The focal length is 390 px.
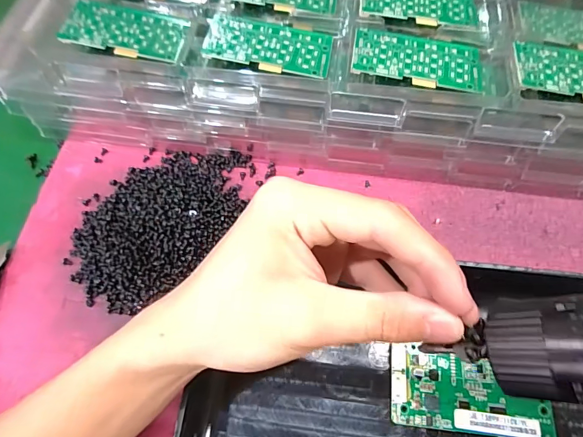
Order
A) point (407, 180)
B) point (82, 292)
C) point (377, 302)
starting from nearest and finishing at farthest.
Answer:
point (377, 302), point (82, 292), point (407, 180)

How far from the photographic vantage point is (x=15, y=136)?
13.62 inches

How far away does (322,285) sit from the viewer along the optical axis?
15.3cm

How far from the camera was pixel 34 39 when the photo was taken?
277 millimetres

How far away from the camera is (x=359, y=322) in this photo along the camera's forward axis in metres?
0.148

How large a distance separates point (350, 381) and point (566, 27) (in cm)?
32.9

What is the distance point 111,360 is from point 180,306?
4.1 cm

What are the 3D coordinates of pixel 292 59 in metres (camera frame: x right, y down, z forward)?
(0.001, -0.120, 0.287)

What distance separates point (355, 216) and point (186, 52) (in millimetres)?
213

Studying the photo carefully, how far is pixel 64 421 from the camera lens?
187mm

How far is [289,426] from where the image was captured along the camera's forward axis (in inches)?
9.75

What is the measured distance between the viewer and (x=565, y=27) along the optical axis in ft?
1.029

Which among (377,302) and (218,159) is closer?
(377,302)

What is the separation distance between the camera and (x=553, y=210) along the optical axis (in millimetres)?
303

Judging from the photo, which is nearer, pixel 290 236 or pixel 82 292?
pixel 290 236

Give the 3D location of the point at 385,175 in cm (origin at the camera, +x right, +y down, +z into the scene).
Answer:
(7.8, -3.6, 31.9)

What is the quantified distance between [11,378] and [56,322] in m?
0.043

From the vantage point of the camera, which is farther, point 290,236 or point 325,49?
point 325,49

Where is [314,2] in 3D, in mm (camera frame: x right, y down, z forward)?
(19, -180, 316)

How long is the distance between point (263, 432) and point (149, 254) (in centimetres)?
14.2

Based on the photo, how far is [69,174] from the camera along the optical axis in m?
0.323

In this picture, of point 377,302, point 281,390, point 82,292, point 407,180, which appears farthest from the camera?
point 407,180

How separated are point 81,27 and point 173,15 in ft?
0.226
